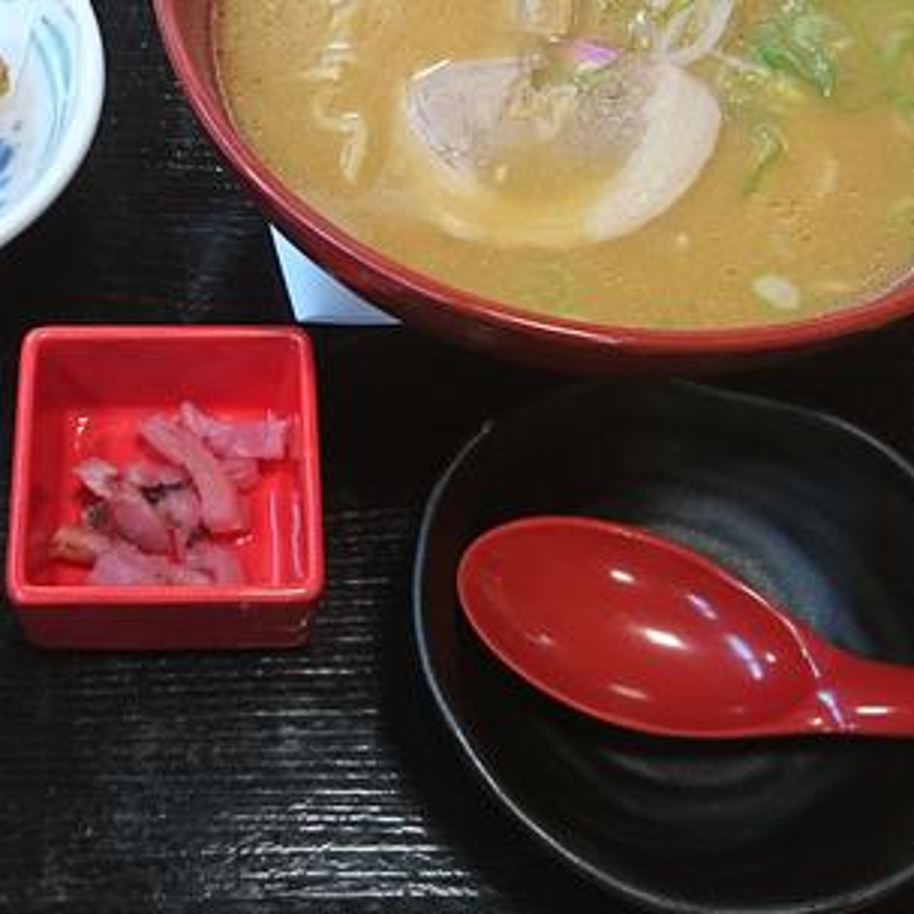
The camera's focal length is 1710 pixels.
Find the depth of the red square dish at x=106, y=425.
~367 mm.
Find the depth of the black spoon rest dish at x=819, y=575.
~343 mm.
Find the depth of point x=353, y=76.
~371 mm.
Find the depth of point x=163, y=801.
~327 mm.
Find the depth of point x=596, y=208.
~356 mm.
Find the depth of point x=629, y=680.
~325 mm.
